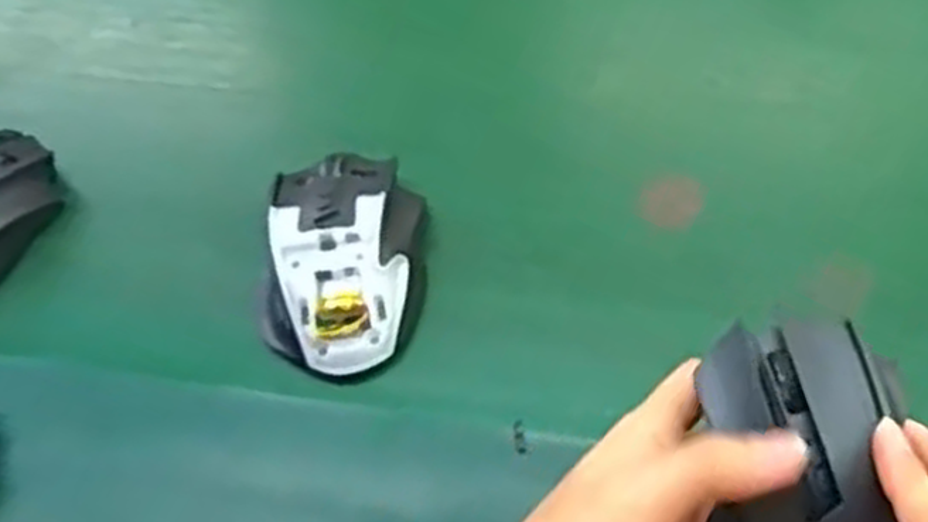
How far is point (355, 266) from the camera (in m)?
0.48
